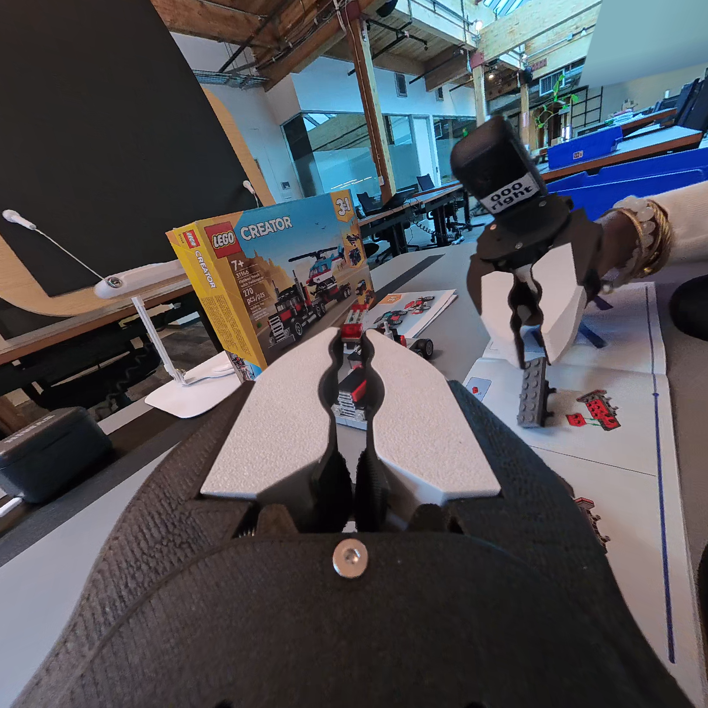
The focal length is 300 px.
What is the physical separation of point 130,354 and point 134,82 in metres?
1.461

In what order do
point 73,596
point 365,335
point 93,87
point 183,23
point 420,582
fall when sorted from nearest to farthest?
point 420,582 → point 365,335 → point 73,596 → point 93,87 → point 183,23

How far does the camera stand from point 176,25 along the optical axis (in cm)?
338.6

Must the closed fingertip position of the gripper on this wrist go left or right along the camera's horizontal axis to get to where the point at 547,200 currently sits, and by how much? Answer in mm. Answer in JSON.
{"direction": "right", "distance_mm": 160}

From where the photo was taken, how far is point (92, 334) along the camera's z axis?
134.7cm

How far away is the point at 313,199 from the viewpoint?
1.284 feet

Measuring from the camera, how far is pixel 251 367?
1.147 ft

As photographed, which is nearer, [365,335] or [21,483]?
[365,335]

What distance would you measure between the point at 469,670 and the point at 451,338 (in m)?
0.330

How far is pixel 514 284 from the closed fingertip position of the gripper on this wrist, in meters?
0.164

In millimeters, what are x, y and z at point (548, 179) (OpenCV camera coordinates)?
(991, -887, 1510)

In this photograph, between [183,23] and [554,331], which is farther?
[183,23]

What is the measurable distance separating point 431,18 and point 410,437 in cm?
745.9

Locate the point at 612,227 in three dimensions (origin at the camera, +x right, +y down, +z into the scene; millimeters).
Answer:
(214, -105, 246)

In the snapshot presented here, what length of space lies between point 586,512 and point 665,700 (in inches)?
5.29

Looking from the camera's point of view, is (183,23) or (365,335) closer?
(365,335)

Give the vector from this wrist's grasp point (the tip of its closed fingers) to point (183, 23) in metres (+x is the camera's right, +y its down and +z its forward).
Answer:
(-1.971, -3.800, 3.283)

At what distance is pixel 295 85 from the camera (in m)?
4.664

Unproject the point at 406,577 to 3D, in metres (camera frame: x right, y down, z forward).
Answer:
(0.008, 0.035, 0.047)

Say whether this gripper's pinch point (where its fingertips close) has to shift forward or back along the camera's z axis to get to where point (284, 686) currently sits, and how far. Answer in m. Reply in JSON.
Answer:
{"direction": "back", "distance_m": 0.106}

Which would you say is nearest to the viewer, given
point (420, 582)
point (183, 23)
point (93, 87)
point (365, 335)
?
point (420, 582)

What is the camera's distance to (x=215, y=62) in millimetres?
4148

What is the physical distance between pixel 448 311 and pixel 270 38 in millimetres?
6035

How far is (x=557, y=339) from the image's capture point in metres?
0.198

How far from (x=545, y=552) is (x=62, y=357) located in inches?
68.15

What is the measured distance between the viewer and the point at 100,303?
12.07 inches

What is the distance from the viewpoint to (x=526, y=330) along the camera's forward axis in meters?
0.311
